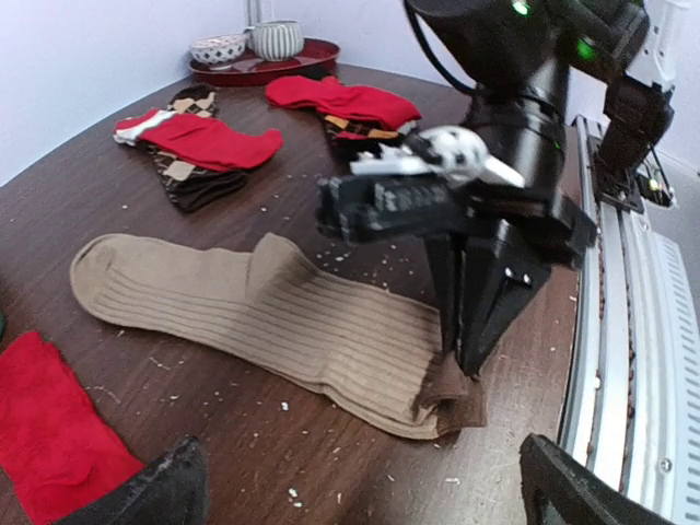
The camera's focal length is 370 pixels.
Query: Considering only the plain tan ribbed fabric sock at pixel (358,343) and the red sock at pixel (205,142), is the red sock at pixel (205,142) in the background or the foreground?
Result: the background
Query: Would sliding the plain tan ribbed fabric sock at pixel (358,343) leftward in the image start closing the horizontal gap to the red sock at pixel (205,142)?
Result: yes
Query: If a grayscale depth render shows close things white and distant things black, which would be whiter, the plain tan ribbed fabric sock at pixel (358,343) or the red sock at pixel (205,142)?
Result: the plain tan ribbed fabric sock
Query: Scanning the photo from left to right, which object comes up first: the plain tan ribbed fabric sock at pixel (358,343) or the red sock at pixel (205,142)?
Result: the red sock
